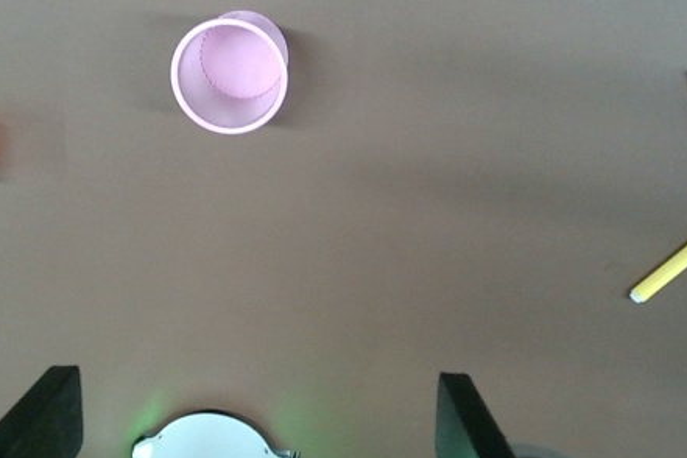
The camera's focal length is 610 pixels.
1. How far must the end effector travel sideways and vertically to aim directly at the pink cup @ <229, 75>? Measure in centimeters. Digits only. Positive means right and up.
[-5.2, +12.4]
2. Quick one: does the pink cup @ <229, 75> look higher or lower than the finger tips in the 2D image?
higher
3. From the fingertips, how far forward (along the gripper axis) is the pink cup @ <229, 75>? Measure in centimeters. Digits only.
40.1
